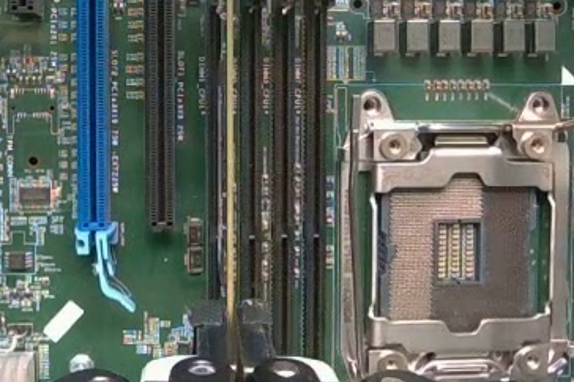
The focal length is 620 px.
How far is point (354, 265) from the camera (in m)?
0.193
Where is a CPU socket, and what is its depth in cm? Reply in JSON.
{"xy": [454, 221], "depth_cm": 20.0}
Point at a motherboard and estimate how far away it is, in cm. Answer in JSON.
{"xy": [174, 56], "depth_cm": 19.5}
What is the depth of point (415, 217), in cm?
20.0
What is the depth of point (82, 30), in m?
0.188
